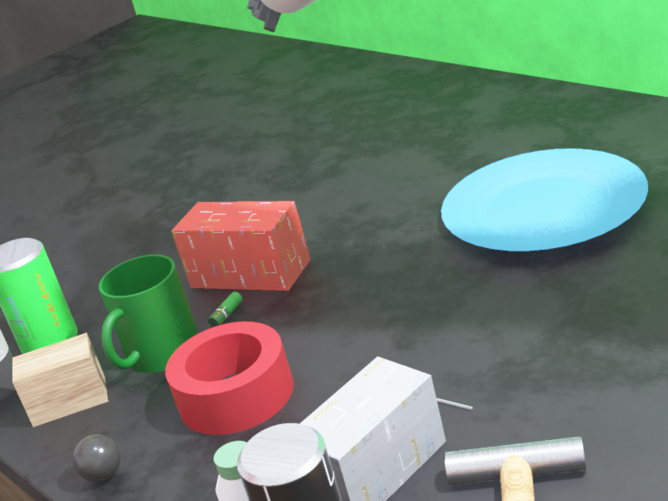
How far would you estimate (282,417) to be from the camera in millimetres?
1037

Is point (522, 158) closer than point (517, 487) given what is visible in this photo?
No

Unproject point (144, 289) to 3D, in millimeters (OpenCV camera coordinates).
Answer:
(-204, 42, 1191)

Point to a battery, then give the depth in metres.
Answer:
(225, 309), 1.206 metres

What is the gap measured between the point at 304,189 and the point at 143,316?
387mm

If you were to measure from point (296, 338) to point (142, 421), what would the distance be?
0.584 ft

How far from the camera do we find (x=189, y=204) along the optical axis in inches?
58.32

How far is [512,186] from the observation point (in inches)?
51.74

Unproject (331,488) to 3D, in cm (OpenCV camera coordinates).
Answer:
(-0.2, 17.3, 80.8)

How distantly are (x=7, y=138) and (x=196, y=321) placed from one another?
0.806m

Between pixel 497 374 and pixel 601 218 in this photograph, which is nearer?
pixel 497 374

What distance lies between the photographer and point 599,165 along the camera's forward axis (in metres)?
1.294

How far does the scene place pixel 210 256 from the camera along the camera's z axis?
49.12 inches

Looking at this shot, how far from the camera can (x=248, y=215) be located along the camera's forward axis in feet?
4.061

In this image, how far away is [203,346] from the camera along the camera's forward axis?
1090mm

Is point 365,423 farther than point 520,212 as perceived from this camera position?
No

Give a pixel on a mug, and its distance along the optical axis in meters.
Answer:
[145,313], 1.117 meters

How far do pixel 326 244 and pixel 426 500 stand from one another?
46.3 cm

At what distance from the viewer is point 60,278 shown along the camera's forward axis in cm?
138.3
